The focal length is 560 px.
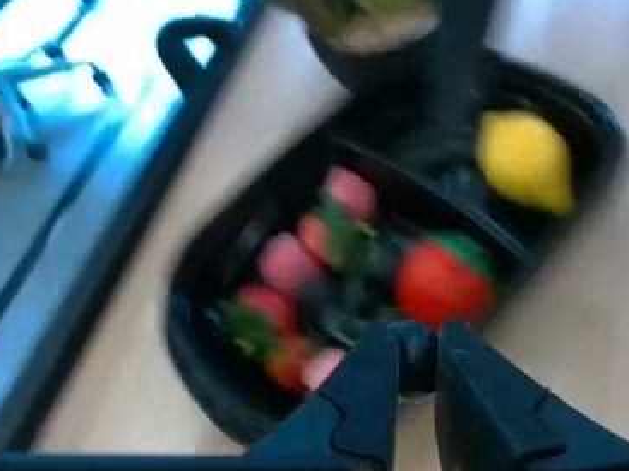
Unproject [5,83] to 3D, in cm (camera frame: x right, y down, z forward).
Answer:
(-113.9, -56.5, 217.5)

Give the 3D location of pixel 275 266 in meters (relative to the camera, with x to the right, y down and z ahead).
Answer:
(-0.020, 0.016, 0.296)

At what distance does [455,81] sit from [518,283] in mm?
100

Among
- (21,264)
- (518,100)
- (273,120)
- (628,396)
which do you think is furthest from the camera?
(21,264)

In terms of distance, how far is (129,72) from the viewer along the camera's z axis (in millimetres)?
2266

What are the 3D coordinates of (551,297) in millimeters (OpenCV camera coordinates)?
(118, 31, 266)

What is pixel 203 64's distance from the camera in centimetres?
46.3

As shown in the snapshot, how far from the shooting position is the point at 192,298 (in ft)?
0.95

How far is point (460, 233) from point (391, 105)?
100 mm

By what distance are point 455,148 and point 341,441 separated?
0.27m

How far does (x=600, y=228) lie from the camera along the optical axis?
27.8cm

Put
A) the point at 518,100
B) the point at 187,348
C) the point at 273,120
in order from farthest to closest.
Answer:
the point at 273,120 → the point at 518,100 → the point at 187,348

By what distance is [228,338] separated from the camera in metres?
0.28

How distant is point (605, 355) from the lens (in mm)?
241

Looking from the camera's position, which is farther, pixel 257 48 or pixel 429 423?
pixel 257 48

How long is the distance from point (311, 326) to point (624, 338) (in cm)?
14.9

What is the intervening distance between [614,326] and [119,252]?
29.9 centimetres

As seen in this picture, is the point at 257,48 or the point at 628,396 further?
the point at 257,48

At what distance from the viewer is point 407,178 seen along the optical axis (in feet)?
0.96

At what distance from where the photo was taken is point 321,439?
6.1cm

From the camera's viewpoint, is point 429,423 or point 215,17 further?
point 215,17

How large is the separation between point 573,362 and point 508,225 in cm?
7.1

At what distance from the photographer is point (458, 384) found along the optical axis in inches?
3.06
